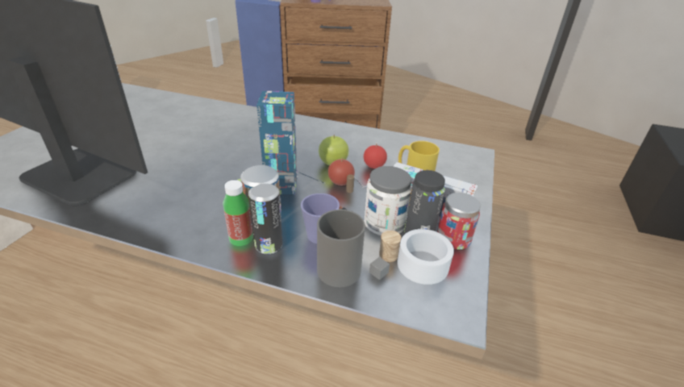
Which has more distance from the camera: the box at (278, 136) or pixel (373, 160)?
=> Comparing how far pixel (373, 160) and the box at (278, 136) are from the camera, the farther is pixel (373, 160).
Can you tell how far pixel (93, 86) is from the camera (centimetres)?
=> The camera is separated from pixel (93, 86) by 74.1cm.
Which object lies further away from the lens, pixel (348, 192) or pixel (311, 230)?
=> Out of pixel (348, 192) and pixel (311, 230), the one further from the camera is pixel (348, 192).
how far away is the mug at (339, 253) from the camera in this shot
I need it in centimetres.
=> Relative to the camera, the mug at (339, 253) sits at a depth of 66.4cm.
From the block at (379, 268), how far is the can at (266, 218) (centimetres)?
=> The can at (266, 218) lies at a distance from the block at (379, 268) of about 22.1cm.
